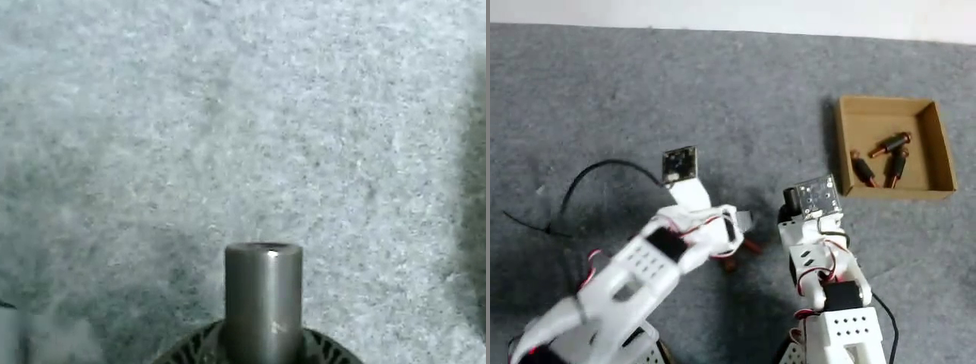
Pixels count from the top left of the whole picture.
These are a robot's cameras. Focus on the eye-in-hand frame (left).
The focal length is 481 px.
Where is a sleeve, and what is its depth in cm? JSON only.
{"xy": [264, 300], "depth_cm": 10.4}
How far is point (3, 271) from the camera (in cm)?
17.7
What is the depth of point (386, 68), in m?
0.256
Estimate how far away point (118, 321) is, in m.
0.174
